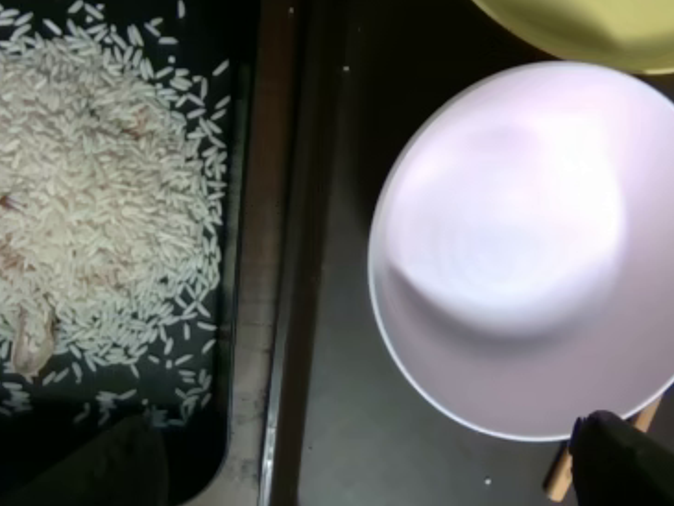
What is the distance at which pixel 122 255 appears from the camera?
215 mm

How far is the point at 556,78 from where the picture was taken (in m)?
0.185

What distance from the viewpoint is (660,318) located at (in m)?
0.210

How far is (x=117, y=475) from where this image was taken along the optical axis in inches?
3.28

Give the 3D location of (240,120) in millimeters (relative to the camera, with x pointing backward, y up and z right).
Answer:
(-214, 47, -34)

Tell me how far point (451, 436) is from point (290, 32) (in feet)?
0.547

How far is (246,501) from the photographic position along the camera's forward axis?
0.240 metres

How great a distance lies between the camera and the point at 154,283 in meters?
0.219

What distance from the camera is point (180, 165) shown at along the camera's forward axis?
21.3 cm

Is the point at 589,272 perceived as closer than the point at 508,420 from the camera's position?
No

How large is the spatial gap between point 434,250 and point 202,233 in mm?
86

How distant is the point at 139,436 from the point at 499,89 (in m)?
0.149

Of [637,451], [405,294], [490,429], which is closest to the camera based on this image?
[637,451]

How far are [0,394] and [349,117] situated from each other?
0.526 ft

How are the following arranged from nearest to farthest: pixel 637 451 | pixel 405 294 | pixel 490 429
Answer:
1. pixel 637 451
2. pixel 490 429
3. pixel 405 294

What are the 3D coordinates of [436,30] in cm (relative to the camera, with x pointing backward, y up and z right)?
(-21.4, 8.1, 3.6)

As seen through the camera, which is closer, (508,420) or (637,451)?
(637,451)

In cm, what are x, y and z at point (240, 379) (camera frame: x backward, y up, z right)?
(-23.0, -4.8, -3.6)

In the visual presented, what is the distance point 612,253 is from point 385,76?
0.111m

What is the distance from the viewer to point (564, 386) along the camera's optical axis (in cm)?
22.0

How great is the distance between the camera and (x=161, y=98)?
209mm

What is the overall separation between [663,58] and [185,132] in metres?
0.177

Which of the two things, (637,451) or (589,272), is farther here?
(589,272)
